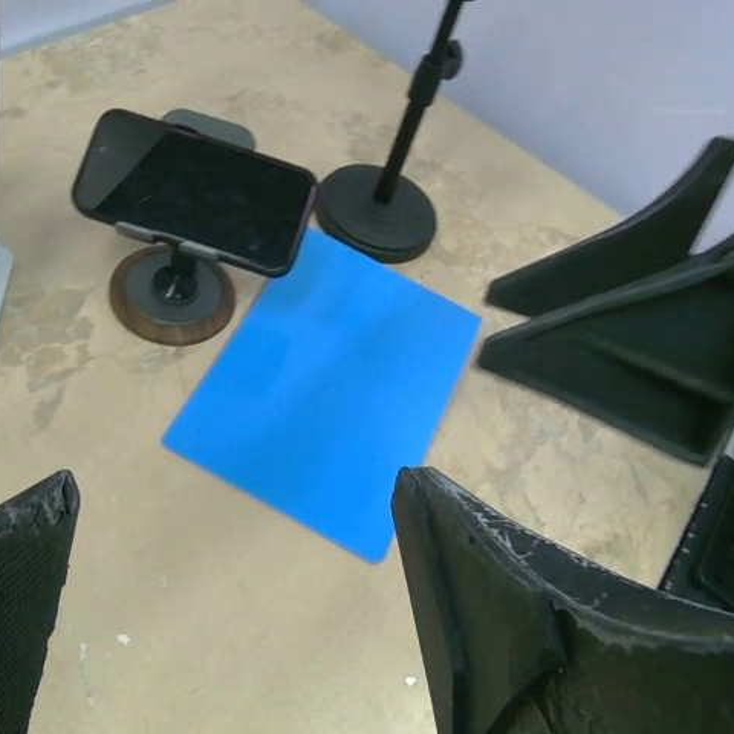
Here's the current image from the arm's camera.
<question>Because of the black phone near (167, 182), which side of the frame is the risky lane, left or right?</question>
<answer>Left</answer>
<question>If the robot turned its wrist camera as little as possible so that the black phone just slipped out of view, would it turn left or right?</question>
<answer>Right</answer>
